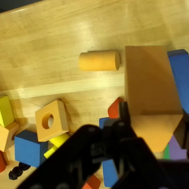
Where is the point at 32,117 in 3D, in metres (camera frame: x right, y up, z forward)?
(-0.160, -0.060, 0.521)

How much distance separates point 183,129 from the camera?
0.133m

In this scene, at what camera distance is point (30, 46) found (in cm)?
45.7

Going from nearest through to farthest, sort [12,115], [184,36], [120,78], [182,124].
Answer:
[182,124]
[184,36]
[120,78]
[12,115]

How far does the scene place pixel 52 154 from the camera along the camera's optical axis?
0.098 meters

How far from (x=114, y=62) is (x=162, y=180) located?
0.302 m

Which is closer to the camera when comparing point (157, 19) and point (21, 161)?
point (157, 19)

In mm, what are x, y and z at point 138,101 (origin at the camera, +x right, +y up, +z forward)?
(32, -5, 134)

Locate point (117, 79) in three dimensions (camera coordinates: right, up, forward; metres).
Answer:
(0.049, 0.033, 0.405)

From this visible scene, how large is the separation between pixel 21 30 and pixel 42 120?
20.9 cm

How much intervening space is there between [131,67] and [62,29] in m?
0.307

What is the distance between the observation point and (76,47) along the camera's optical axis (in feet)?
1.373

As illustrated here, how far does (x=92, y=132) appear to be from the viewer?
114 mm

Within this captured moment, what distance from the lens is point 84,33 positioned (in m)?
0.403

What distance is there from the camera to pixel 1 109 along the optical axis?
1.648 ft

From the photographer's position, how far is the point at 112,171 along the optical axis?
41.5 centimetres

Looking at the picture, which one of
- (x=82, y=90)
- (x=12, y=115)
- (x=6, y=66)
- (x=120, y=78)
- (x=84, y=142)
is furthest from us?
(x=12, y=115)

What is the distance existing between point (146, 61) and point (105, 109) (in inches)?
11.52

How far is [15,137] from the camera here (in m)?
0.511

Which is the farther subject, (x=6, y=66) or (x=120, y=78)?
(x=6, y=66)

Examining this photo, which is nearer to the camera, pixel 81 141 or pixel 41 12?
pixel 81 141

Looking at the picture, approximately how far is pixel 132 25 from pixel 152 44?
5.3 centimetres

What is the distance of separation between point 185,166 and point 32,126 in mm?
490
